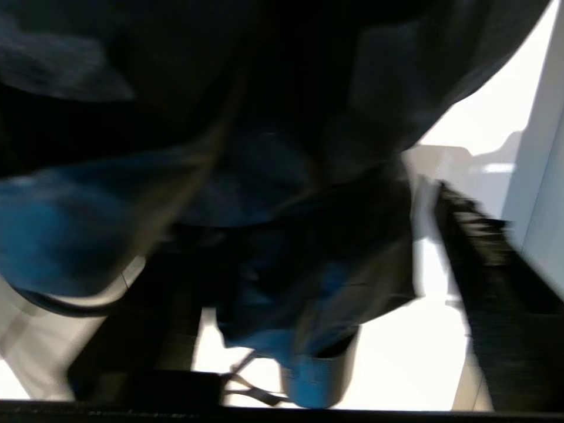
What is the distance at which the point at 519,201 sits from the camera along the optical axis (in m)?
0.143

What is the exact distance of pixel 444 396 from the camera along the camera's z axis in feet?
0.696

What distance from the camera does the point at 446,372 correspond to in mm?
203

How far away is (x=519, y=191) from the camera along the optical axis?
14.2 cm

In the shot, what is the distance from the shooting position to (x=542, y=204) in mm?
140
